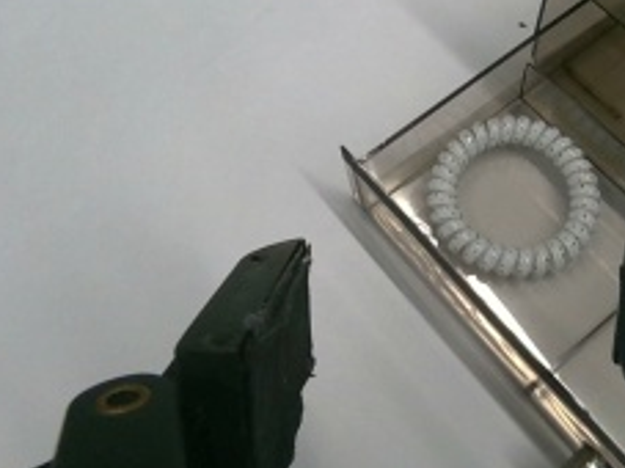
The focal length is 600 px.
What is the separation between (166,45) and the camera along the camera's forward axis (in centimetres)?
23.2

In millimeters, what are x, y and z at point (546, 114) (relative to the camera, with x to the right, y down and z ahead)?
(78, -40, 192)

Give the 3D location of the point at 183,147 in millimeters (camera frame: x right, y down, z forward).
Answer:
(-42, -29, 211)

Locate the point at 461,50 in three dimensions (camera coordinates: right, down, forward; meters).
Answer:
(0.054, -0.066, 0.212)

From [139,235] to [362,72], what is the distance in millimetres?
93

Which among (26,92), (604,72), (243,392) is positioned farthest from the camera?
(26,92)

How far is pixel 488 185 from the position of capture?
18.5 cm

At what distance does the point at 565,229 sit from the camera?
167 mm

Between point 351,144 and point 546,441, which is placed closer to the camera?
point 546,441

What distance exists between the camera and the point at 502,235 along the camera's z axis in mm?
177

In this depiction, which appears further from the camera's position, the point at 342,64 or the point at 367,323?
the point at 342,64

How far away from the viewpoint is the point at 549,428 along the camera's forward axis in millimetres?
153

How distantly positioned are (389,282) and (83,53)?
5.65 inches

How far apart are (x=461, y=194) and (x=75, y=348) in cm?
12.3

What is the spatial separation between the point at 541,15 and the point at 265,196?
0.11m

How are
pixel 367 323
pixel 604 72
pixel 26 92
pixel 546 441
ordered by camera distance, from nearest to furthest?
pixel 546 441
pixel 367 323
pixel 604 72
pixel 26 92

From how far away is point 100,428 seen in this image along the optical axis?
66mm

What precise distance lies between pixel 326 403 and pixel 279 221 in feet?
0.19

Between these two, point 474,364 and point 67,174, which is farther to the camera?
point 67,174

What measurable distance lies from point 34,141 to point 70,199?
28 millimetres

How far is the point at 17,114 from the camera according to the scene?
8.97 inches

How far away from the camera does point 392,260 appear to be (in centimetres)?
18.1

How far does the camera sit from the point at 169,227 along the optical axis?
19.8 cm
